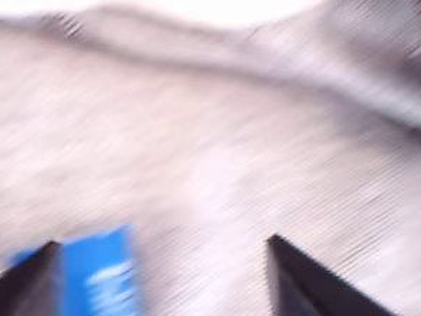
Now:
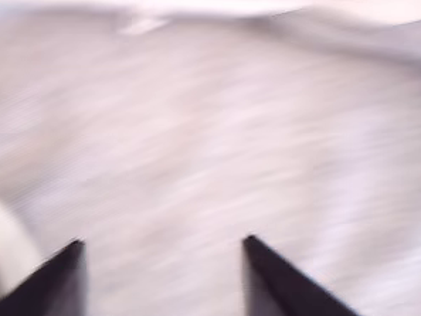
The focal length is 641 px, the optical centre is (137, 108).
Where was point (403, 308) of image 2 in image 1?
out of view
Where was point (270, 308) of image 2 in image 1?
on the gripper
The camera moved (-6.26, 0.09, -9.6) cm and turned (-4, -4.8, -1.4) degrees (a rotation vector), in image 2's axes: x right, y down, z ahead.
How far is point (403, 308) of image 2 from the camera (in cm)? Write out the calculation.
Same point in image 1: out of view, so can't triangulate
Depth by eye ≈ 27.4 cm
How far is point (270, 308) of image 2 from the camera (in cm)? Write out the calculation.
Same point in image 1: it moves with the camera, so can't triangulate
Depth by eye ≈ 10.5 cm
